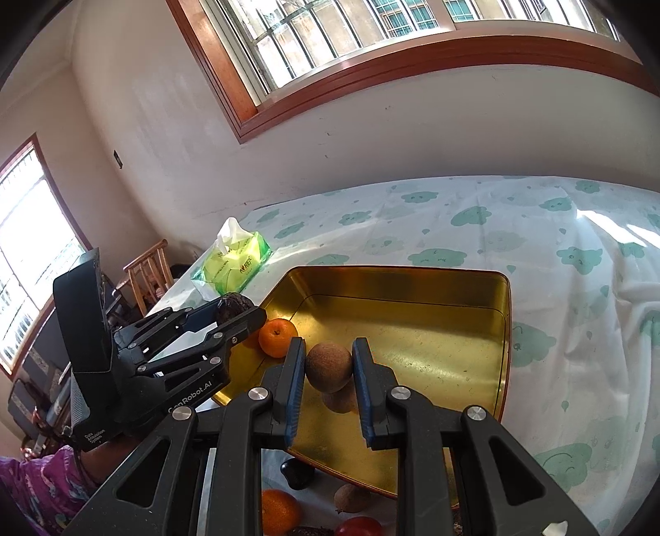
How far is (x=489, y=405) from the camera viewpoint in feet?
0.474

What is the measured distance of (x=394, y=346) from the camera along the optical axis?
224 millimetres

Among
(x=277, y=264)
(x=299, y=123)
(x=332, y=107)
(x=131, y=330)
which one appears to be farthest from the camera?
(x=299, y=123)

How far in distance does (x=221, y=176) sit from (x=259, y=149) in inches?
12.87

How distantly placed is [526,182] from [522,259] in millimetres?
221

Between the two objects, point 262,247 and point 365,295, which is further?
point 262,247

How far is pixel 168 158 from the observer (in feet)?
3.730

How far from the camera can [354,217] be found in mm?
446

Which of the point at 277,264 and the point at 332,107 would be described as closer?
the point at 277,264

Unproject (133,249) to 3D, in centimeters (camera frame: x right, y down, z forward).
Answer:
(-219.3, -35.2, 220.9)

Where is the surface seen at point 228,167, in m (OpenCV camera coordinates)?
(-0.426, -0.480, 0.939)

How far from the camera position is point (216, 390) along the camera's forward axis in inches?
5.37

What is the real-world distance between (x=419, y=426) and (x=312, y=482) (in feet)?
0.486

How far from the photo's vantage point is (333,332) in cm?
26.6

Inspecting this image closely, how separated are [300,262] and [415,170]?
39.8 cm

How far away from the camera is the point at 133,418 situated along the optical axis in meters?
0.092

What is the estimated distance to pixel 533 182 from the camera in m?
0.316
